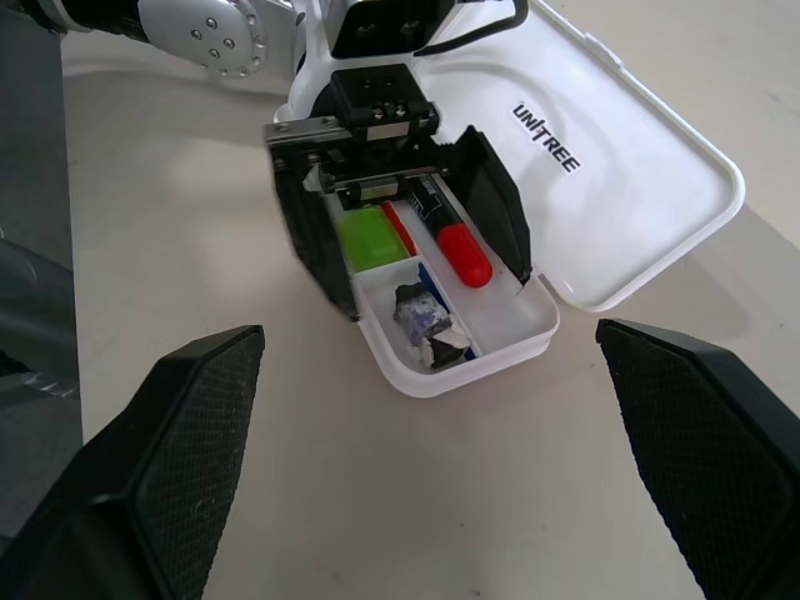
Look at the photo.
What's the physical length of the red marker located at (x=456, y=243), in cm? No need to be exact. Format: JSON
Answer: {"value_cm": 7}
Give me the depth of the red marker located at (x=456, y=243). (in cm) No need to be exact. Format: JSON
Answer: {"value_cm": 25}
